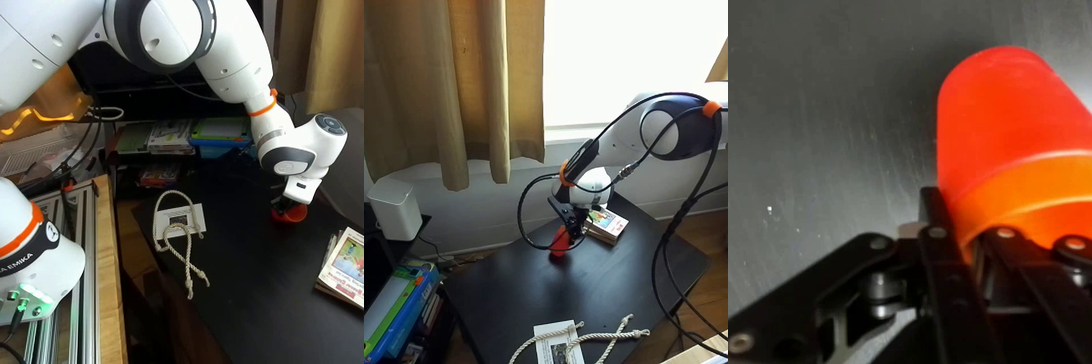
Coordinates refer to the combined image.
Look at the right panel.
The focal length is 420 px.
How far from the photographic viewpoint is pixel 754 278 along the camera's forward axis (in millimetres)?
268

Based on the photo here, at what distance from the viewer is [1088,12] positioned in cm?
22.7

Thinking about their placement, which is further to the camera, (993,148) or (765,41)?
(765,41)

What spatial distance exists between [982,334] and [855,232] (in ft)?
0.604

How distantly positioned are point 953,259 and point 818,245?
0.166 metres

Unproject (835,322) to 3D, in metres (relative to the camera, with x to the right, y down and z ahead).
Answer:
(-0.018, 0.035, 0.102)

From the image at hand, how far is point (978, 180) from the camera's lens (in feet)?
0.464

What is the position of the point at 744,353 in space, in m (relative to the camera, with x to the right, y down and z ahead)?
(-0.032, 0.033, 0.079)

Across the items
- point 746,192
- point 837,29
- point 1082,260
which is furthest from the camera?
point 746,192

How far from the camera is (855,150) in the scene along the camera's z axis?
9.73 inches

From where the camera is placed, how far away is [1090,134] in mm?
147

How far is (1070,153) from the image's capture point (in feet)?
0.445

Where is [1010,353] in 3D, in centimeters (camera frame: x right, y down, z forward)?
(2.0, 3.4, 8.7)

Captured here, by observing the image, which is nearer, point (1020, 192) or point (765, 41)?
point (1020, 192)

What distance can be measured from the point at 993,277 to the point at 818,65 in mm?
167

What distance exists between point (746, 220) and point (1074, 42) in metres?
0.217

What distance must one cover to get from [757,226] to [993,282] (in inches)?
7.14

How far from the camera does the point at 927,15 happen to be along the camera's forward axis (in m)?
0.231

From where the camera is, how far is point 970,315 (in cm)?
8.8

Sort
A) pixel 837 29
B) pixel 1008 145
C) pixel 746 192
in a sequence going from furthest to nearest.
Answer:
pixel 746 192, pixel 837 29, pixel 1008 145

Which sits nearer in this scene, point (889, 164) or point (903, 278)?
point (903, 278)

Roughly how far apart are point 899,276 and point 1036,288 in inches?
1.54

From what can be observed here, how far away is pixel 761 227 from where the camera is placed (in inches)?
10.23
